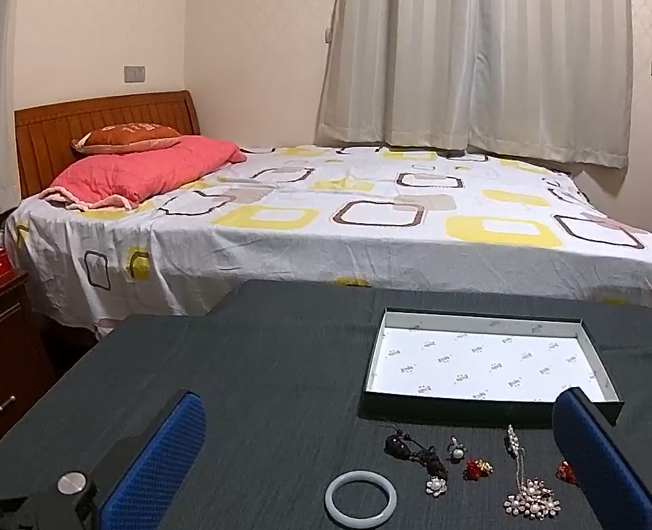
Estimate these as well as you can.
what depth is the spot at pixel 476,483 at 37.0 cm
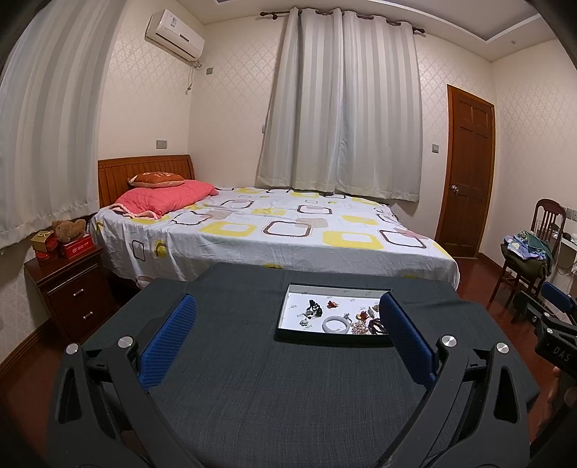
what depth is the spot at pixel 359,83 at 176.9 cm
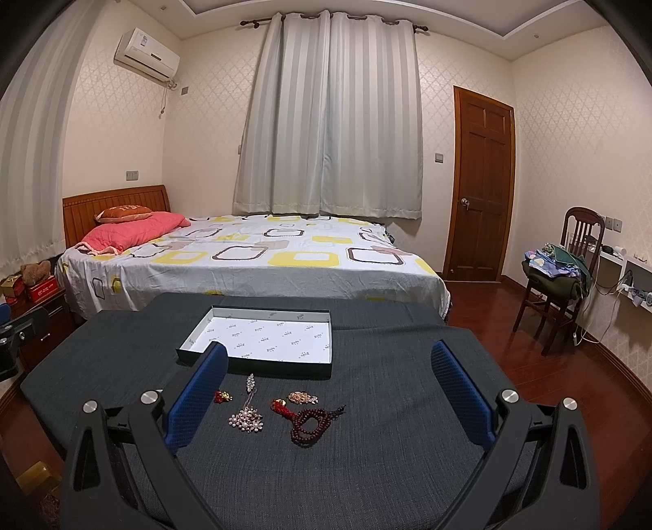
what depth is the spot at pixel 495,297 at 207.6 cm
